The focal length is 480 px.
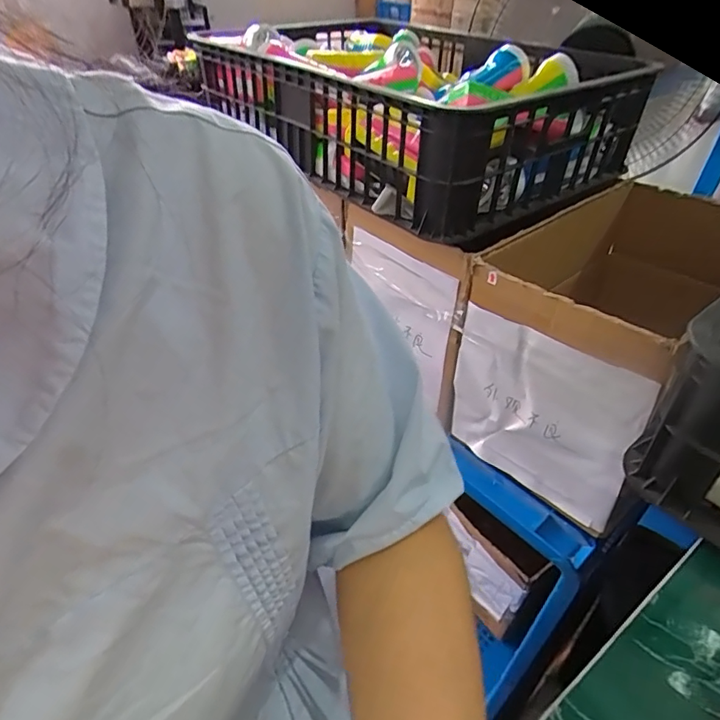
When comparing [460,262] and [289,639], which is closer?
[289,639]

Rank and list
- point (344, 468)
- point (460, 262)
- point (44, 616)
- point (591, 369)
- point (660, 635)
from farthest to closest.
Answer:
point (460, 262)
point (591, 369)
point (660, 635)
point (344, 468)
point (44, 616)

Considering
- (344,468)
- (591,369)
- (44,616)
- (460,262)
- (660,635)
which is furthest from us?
(460,262)

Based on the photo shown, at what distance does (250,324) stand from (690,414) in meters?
0.290

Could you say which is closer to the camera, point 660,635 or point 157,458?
point 157,458

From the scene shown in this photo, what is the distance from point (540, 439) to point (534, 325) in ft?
0.433

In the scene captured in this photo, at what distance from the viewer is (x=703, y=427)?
0.308 metres

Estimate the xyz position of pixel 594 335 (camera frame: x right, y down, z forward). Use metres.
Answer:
(0.207, -0.022, 0.426)

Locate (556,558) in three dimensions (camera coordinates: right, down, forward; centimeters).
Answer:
(21.2, 21.5, 52.2)

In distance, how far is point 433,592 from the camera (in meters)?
0.254

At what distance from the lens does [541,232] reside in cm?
55.6

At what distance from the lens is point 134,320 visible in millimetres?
160

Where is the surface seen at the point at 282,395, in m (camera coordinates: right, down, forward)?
(-0.032, 0.015, 0.199)

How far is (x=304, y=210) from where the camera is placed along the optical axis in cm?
19.9

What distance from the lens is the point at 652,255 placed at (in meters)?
0.697

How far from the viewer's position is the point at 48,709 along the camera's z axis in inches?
6.74

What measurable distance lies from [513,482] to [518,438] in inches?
2.89

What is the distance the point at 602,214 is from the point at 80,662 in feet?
2.249

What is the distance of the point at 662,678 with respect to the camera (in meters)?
0.274

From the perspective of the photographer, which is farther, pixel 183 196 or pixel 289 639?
pixel 289 639

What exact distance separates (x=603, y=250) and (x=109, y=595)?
2.341 feet

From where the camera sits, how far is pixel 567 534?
549 millimetres

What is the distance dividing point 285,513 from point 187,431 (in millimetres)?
63
